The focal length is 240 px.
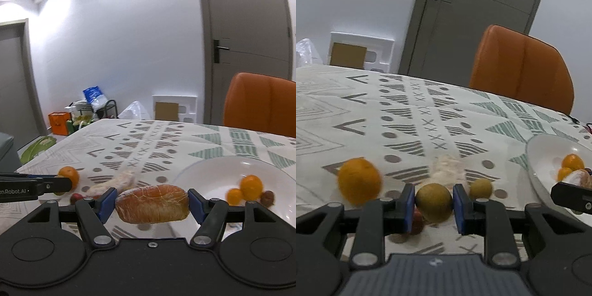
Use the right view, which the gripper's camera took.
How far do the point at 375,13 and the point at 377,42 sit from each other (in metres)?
0.204

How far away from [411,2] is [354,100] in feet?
4.453

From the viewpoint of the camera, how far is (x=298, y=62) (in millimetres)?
1226

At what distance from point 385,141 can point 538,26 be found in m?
1.691

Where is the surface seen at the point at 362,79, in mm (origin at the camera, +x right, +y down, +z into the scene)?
(-155, -128, 419)

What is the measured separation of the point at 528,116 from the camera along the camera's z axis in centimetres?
48.5

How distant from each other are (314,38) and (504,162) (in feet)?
5.374

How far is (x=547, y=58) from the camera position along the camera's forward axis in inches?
31.91

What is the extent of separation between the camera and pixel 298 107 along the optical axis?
292 mm

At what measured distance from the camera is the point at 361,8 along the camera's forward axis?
1.328 meters

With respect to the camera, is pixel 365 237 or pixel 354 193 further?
pixel 354 193

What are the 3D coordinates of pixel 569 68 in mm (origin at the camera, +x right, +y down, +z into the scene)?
(760, -468, 1232)

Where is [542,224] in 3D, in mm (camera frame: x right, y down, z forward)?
(37, 29, 80)

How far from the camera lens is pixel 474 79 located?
0.685 m

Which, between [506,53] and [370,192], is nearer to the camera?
[370,192]

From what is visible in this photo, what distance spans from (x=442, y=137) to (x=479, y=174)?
0.073 meters

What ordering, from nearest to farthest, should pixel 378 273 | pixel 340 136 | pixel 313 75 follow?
pixel 378 273, pixel 340 136, pixel 313 75

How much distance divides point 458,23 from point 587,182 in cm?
160.3

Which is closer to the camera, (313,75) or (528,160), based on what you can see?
(528,160)

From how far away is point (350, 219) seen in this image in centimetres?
9.0

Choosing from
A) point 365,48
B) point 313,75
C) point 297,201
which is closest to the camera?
point 297,201

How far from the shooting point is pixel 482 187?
0.813ft

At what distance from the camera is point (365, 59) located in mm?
1514
